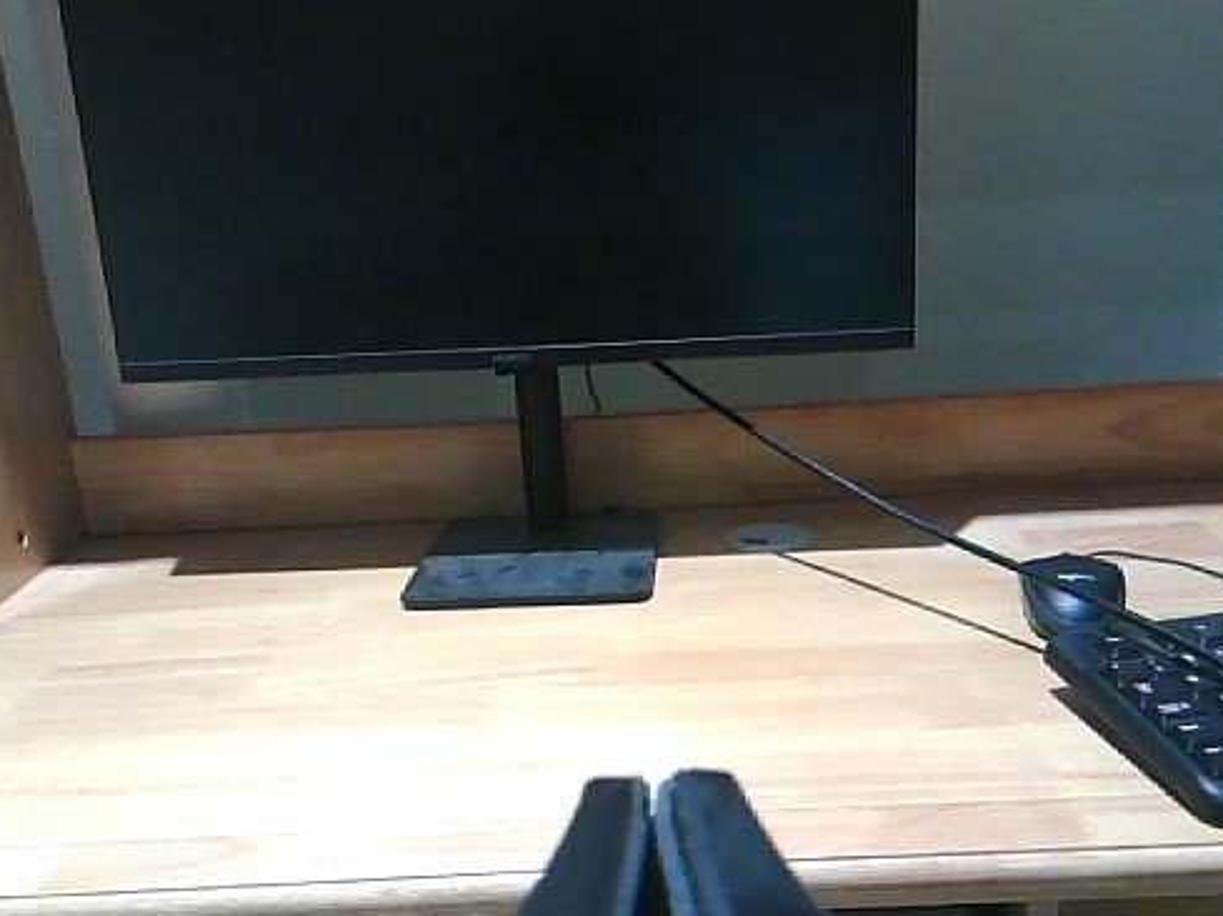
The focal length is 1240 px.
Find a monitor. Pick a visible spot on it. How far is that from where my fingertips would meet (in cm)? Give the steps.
Where the fingertips would meet: pixel (659, 863), depth ≈ 12.0 cm
Monitor: pixel (511, 183), depth ≈ 79.7 cm
Forward = object depth - fingertip depth = 79.7 - 12.0 = 67.7 cm
Right of the fingertips ≈ -9.5 cm
Down from the fingertips ≈ -26.9 cm
Total distance = √(forward² + right² + down²) = √(67.7² + (-9.5)² + (-26.9)²) = 73.5 cm
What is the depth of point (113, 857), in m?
0.572
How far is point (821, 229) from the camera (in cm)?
80.5
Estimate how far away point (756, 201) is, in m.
0.801
